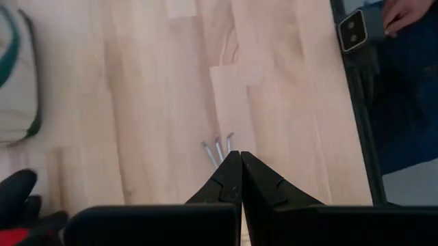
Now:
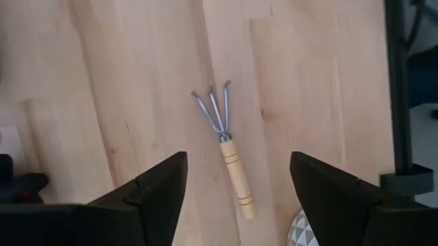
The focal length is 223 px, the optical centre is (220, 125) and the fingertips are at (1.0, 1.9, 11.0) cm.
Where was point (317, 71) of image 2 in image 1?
[301, 124]
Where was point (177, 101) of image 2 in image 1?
[188, 149]
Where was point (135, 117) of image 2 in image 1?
[152, 162]
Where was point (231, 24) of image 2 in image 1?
[233, 90]
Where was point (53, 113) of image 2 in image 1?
[80, 159]
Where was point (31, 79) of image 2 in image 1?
[66, 130]
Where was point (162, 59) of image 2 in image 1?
[178, 115]
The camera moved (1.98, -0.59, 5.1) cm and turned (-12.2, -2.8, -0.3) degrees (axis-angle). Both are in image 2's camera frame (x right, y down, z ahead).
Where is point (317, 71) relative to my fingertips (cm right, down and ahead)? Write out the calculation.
In image 1: (301, 124)
Lens distortion: small
Without the rotation = (301, 124) rotated by (12.2, 2.8, 0.3) degrees = (316, 76)
Disparity in y = 76 - 71 = 5 px, too small to triangulate
Depth by eye ≈ 24.6 cm
Right of the camera = (x - centre x) * depth / focal length = (317 - 220) * 24.6 / 223 = 10.7 cm
Down from the camera = (y - centre y) * depth / focal length = (71 - 125) * 24.6 / 223 = -6.0 cm
From the fingertips = (right, down, depth) - fingertips = (10.7, -6.0, 24.6) - (1.0, 1.9, 11.0) = (9.7, -7.9, 13.6) cm
Would the fingertips close on that exact spot? no
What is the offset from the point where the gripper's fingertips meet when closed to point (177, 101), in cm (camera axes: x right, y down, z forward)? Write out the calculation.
In image 1: (188, 149)
Lens distortion: small
Without the rotation = (188, 149) rotated by (12.2, 2.8, 0.3) degrees = (199, 101)
Disparity in x = 199 - 177 = 22 px
Pixels from centre = 199 - 220 = -21 px
Depth = (focal length * move right - pixels from centre * move ahead) / disparity = (223 * 1.98 - (-21) * 5.1) / 22 = (441.54 - (-107.1)) / 22 = 548.64 / 22 = 24.9 cm
Right of the camera = (x - centre x) * depth / focal length = (177 - 220) * 24.9 / 223 = -4.8 cm
Down from the camera = (y - centre y) * depth / focal length = (101 - 125) * 24.9 / 223 = -2.7 cm
From the fingertips = (right, down, depth) - fingertips = (-4.8, -2.7, 24.9) - (1.0, 1.9, 11.0) = (-5.8, -4.6, 13.9) cm
Would the fingertips close on that exact spot? no
